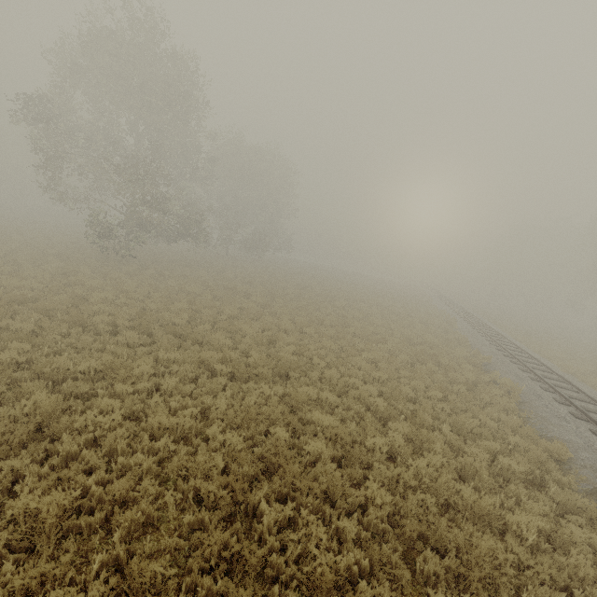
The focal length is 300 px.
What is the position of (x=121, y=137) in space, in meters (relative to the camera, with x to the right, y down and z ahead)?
(-14.84, -13.51, 25.06)

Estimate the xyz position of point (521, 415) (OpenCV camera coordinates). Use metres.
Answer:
(8.47, 4.44, 11.31)

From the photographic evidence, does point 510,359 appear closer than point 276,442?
No

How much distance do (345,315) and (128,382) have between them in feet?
49.5

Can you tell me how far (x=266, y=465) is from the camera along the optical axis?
6.68 m

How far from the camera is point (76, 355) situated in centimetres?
880

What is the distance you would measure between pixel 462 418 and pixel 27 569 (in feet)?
33.9

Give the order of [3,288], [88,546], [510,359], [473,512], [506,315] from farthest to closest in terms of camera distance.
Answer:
[506,315]
[510,359]
[3,288]
[473,512]
[88,546]

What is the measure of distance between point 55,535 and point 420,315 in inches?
1051

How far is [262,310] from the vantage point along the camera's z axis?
18.7 metres

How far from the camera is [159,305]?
14250mm

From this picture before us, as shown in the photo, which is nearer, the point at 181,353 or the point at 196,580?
the point at 196,580

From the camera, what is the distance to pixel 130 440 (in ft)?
20.4

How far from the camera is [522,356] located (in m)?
18.9

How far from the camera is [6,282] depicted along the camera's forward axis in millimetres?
13023

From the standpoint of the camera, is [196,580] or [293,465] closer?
[196,580]

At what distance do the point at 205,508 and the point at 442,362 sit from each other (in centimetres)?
1338

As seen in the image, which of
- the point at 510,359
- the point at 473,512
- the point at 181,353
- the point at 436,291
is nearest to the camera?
the point at 473,512

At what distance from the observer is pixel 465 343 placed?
768 inches

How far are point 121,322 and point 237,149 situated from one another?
1214 inches
